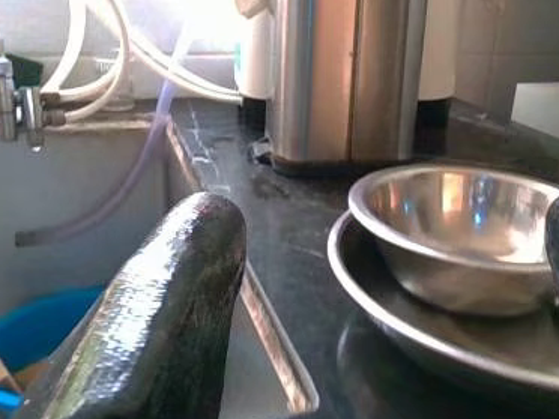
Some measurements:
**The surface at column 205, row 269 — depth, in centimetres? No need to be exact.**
Estimated at 8 centimetres.

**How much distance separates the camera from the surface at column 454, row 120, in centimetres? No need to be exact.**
The camera is 57 centimetres from the surface at column 454, row 120.

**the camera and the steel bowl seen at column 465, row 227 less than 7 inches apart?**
Nope.

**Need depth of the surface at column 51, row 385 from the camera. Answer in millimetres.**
About 62 millimetres from the camera.

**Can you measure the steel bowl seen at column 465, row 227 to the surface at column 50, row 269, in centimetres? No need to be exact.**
They're about 41 centimetres apart.

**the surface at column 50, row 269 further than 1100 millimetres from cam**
Nope.

